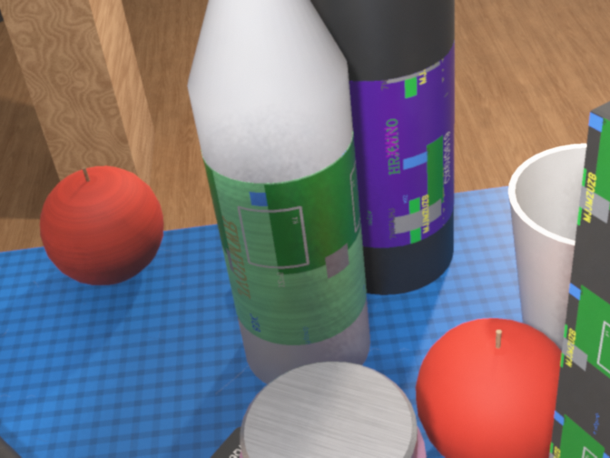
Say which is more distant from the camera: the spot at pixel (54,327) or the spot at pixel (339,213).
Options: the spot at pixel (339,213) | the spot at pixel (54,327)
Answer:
the spot at pixel (54,327)
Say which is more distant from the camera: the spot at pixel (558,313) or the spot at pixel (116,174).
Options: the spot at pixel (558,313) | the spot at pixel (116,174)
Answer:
the spot at pixel (116,174)
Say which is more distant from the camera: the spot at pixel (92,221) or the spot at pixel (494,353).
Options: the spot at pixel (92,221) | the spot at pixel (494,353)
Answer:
the spot at pixel (92,221)
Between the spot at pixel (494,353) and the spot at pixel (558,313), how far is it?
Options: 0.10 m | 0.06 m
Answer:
0.06 m
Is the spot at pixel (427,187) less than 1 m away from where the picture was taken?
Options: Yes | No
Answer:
Yes
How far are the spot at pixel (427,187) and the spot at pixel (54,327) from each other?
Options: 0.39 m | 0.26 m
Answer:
0.26 m
